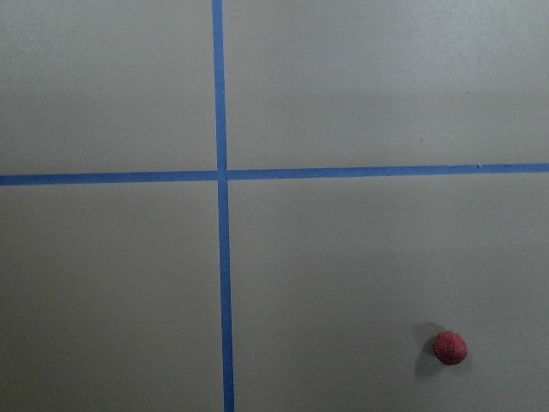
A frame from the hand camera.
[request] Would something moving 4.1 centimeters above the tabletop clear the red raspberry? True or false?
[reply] true
